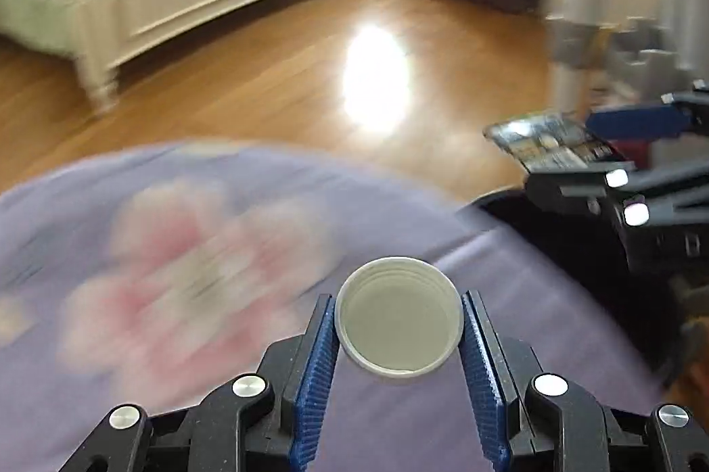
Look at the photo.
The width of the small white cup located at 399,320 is 35 millimeters.
